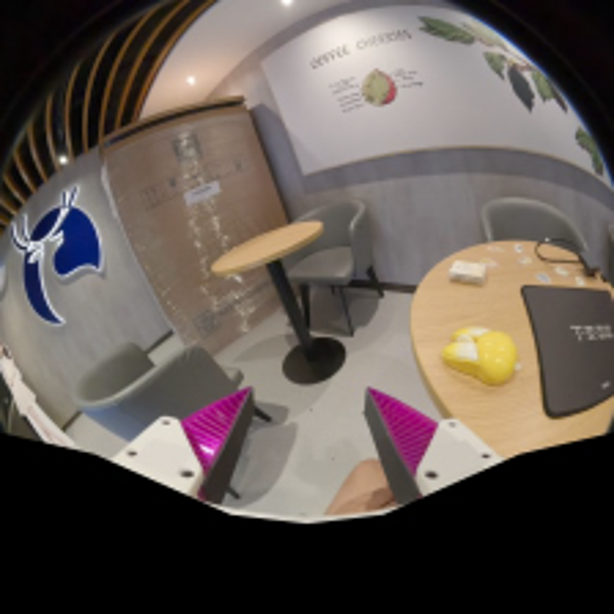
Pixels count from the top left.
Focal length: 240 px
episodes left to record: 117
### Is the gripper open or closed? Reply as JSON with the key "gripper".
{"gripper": "open"}

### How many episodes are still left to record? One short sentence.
There are 117 episodes left to record.

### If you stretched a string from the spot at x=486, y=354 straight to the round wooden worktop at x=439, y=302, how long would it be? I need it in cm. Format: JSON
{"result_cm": 15}

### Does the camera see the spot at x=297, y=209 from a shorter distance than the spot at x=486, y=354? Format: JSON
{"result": false}

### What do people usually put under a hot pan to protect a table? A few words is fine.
A trivet or heatproof mat

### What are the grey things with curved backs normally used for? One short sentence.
They are chairs, used for sitting on.

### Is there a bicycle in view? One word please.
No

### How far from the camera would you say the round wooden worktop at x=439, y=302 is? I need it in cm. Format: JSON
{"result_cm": 33}

